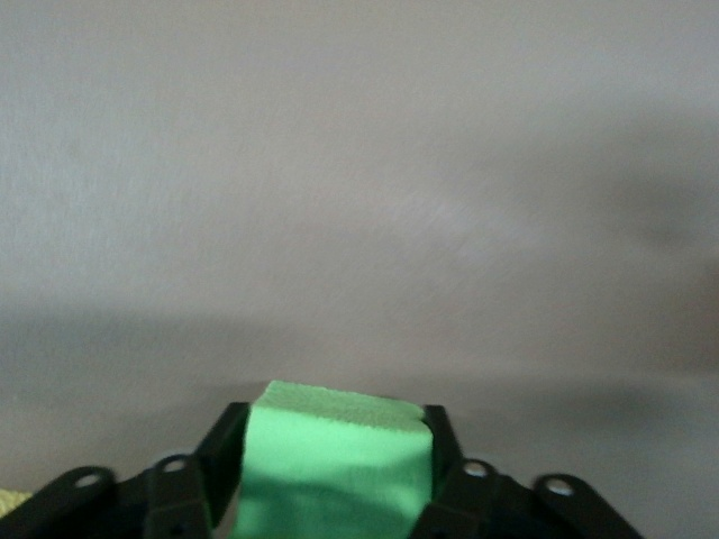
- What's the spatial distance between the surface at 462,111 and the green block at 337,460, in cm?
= 14.9
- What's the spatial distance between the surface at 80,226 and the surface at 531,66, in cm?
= 20.4
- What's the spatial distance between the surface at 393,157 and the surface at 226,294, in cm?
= 9.0
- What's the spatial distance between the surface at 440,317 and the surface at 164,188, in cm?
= 12.6
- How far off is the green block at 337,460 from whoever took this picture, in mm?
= 125
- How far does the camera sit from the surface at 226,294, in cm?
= 17.7
